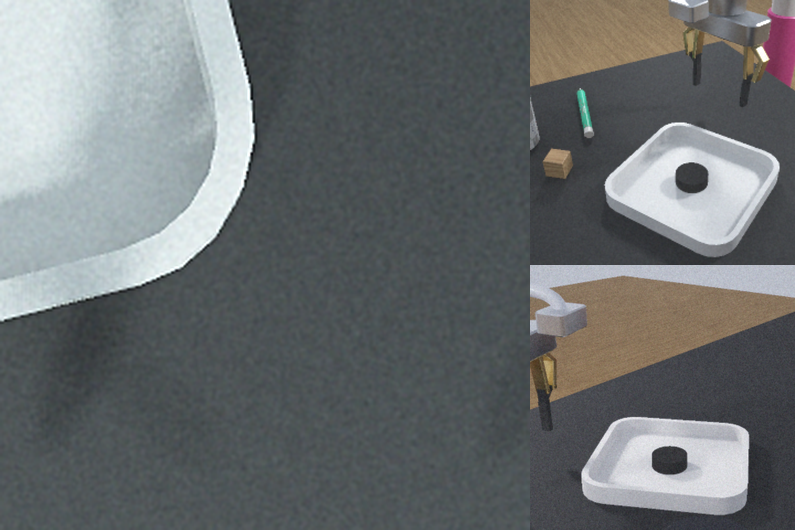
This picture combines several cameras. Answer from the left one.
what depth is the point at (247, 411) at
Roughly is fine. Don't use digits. Eight inches.
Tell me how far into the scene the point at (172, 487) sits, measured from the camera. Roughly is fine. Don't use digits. Seven inches.
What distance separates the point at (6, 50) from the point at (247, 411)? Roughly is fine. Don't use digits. Four inches.
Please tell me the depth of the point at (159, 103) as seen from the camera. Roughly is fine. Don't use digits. Seven inches.
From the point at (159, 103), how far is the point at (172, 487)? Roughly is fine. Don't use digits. Four inches.
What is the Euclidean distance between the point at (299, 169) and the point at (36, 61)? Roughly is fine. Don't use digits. Three inches.
